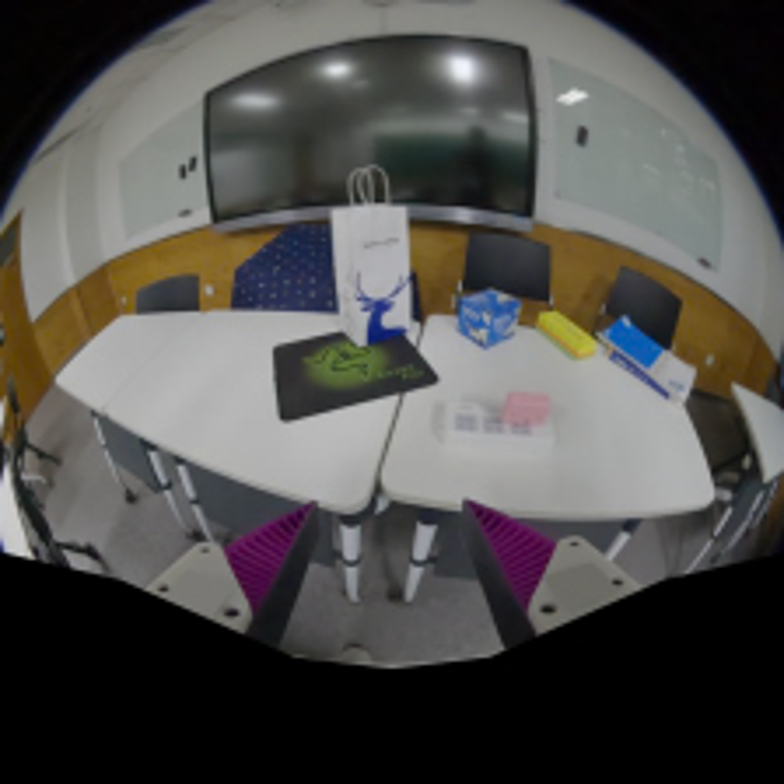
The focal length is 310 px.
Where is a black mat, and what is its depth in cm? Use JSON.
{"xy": [355, 369], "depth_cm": 59.2}
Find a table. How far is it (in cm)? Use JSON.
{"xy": [194, 379], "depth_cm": 58.3}
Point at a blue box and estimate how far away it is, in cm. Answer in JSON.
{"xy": [642, 348], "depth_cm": 62.3}
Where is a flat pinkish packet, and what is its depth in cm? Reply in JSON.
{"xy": [530, 407], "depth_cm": 40.6}
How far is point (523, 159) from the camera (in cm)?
102.3
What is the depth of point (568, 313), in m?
1.60
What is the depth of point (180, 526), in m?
1.01
